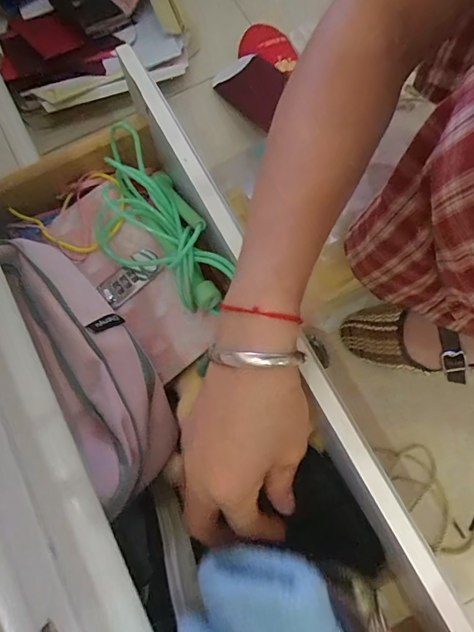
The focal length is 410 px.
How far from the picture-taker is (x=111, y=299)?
348mm

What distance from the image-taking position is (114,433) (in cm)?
28.6

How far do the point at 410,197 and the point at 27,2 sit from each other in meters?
0.642

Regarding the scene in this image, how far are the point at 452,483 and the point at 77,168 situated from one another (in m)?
0.545

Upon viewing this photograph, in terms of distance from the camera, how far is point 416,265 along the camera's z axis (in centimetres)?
35.5

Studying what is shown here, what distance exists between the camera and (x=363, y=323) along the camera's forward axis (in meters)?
0.527

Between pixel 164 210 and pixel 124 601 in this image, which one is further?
pixel 164 210

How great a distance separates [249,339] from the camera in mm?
219

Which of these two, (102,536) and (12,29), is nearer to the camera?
(102,536)

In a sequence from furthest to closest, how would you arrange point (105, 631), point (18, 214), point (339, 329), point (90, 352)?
point (339, 329), point (18, 214), point (90, 352), point (105, 631)

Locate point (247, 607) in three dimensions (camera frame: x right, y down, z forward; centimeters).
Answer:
(0.5, 13.9, 19.6)

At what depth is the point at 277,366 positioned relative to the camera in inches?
8.54

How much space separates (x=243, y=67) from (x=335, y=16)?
16.99 inches

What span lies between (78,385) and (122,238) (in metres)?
0.131

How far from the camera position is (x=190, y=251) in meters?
0.298

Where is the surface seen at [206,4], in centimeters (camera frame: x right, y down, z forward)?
(-5.0, -50.9, 67.1)

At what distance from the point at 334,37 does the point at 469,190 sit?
0.440 ft

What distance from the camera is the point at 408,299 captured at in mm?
434

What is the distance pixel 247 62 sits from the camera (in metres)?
0.636

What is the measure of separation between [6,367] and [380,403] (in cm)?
43.7

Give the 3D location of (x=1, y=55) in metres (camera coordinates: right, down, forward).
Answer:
(-0.334, -0.370, 0.582)

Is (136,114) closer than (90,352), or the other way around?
(90,352)

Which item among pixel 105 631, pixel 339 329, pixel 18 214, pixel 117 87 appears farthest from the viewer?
pixel 117 87
